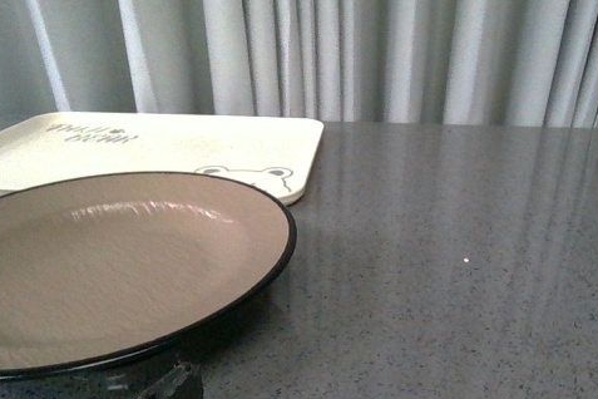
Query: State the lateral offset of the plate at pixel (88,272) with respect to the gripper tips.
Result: 177 millimetres to the left
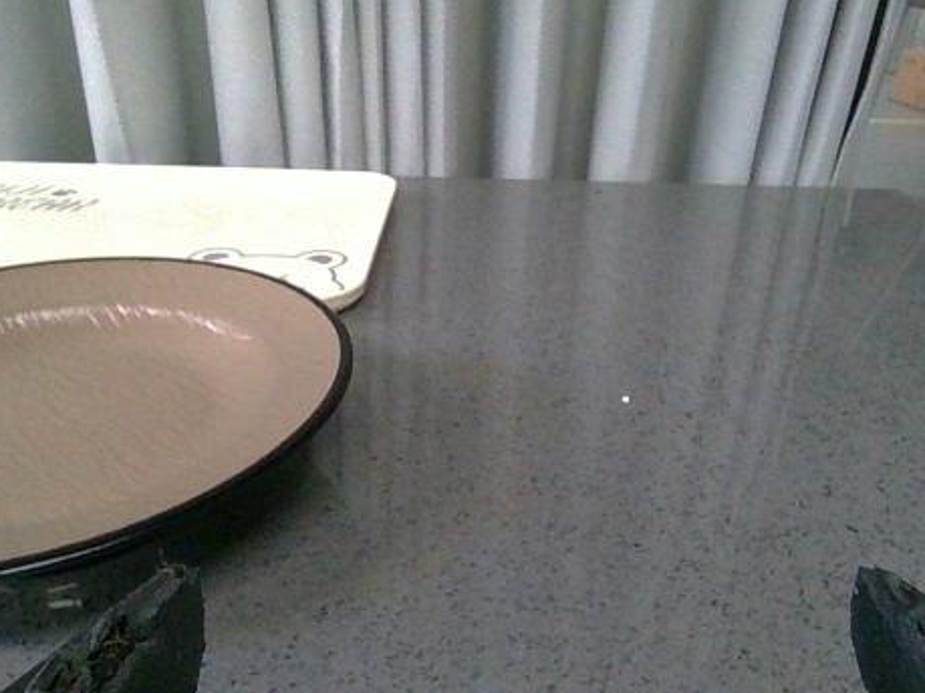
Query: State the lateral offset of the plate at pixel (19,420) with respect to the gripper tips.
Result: 177 millimetres to the left
